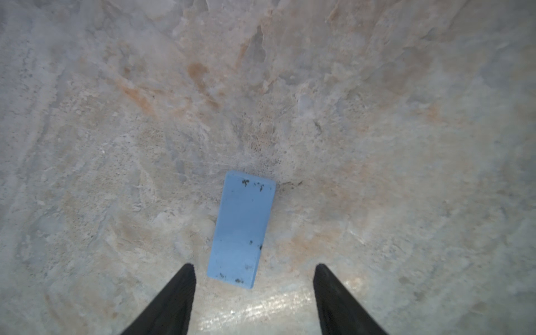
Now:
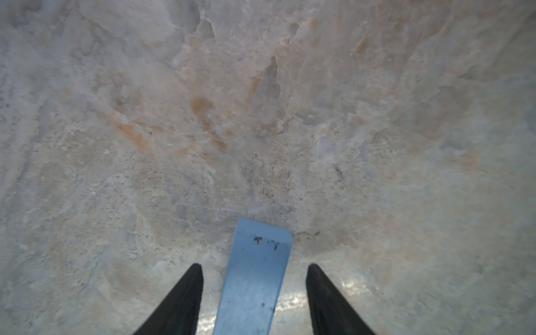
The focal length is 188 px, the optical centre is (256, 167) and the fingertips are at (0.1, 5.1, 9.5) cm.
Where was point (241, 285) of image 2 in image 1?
[230, 227]
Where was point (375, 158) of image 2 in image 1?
[349, 113]
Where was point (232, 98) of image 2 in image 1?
[223, 63]
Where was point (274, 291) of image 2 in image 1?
[261, 230]
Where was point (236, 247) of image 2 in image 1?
[226, 192]
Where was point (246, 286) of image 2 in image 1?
[235, 227]
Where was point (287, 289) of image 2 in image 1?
[274, 236]
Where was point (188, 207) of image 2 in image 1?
[186, 162]
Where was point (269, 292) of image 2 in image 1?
[256, 231]
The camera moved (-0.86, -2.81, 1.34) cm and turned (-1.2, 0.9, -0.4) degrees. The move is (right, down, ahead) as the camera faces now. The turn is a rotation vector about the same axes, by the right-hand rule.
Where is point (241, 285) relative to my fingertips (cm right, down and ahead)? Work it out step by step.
Match in image 1: (230, 227)
Lens distortion: small
Without the rotation = (230, 227) rotated by (1.2, -0.9, 0.4) degrees = (227, 223)
Parallax in y = 223 - 285 = -62 px
Pixels from centre = 223 - 167 = 56 px
Depth = (focal length · move down - pixels from centre · move ahead) / parallax = (188 · (-2.81) - 56 · 1.34) / (-62) = (-528.28 - 75.04) / (-62) = -603.32 / (-62) = 9.7 cm
Right of the camera ≈ -0.8 cm
Down from the camera ≈ 5.7 cm
Offset = (right, down, depth) - fingertips = (-0.8, 5.7, 9.7) - (0.1, 5.1, 9.5) = (-0.9, 0.6, 0.2) cm
Between the fingers? yes
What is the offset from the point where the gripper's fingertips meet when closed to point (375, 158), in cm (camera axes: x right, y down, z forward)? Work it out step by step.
Match in image 1: (349, 113)
Lens distortion: small
Without the rotation = (349, 113) rotated by (1.2, -0.9, 0.4) degrees = (346, 110)
Parallax in y = 110 - 158 = -48 px
Pixels from centre = 110 - 167 = -57 px
Depth = (focal length · move down - pixels from centre · move ahead) / parallax = (188 · (-2.81) - (-57) · 1.34) / (-48) = (-528.28 - (-76.38)) / (-48) = -451.9 / (-48) = 9.4 cm
Right of the camera = (x - centre x) · depth / focal length = (375 - 256) · 9.4 / 188 = 6.0 cm
Down from the camera = (y - centre y) · depth / focal length = (158 - 167) · 9.4 / 188 = -0.5 cm
Offset = (right, down, depth) - fingertips = (6.0, -0.5, 9.4) - (0.1, 5.1, 9.5) = (5.9, -5.6, -0.1) cm
Between the fingers? no
